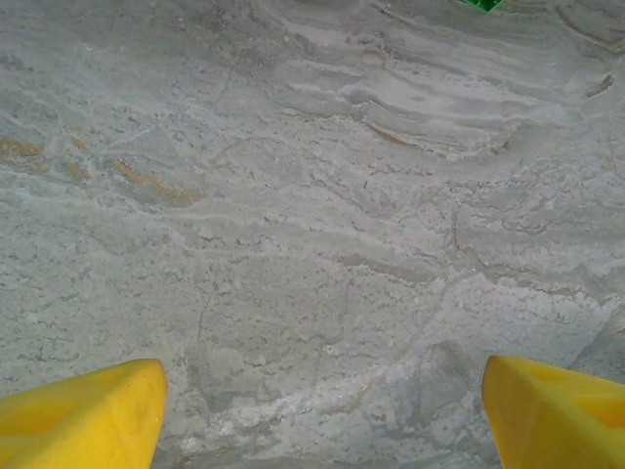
The surface at (x=525, y=298) appears at a camera distance of 18 cm.
Seen from the camera, the grey marbled tabletop at (x=312, y=244) lies at a depth of 15 cm.
Seen from the camera, the surface at (x=562, y=382) lies at a depth of 7 cm.
Comparing how far the surface at (x=375, y=217) and the surface at (x=153, y=230) are from the camera, the nearer is the surface at (x=153, y=230).
